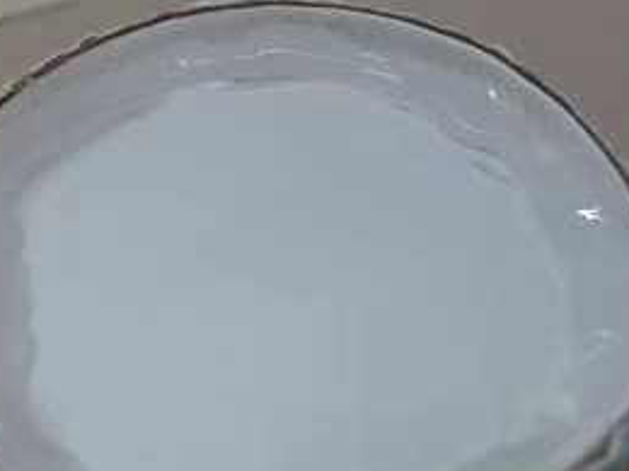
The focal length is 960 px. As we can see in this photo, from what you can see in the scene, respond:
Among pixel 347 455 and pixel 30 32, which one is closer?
pixel 347 455

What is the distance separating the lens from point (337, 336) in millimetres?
66

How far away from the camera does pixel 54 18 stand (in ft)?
0.854

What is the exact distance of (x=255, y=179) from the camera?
7.2 cm

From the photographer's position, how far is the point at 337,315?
6.7 centimetres

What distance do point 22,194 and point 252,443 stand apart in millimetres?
25

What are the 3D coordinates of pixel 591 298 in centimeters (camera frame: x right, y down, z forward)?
(1.8, 0.4, 6.9)

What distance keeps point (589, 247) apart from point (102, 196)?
0.113 ft

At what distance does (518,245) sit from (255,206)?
1.9 cm

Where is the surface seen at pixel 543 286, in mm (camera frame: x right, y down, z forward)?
(15, 3, 69)

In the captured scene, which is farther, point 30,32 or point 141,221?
point 30,32

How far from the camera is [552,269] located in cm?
7.0

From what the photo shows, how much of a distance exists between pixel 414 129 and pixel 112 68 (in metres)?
0.024

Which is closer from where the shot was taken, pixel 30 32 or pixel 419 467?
pixel 419 467

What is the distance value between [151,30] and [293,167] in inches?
0.68

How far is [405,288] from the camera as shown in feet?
0.224

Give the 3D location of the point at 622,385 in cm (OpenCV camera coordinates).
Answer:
(1.9, 0.9, 6.6)

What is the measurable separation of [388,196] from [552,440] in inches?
0.78

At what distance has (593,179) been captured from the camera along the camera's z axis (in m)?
0.074

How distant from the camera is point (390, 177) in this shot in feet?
0.240

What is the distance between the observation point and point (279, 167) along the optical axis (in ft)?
0.238
